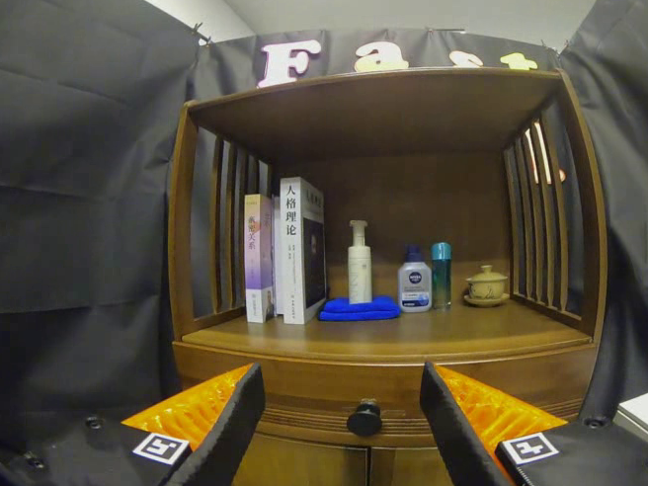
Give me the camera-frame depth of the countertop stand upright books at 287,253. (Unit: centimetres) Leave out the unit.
51.1
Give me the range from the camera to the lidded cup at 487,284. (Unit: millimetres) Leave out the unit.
535
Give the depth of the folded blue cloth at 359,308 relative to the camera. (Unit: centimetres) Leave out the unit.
52.4
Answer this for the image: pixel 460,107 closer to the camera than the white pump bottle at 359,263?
Yes.
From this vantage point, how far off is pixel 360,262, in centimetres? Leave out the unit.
58.4
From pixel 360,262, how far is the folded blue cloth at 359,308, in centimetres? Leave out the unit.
10.4
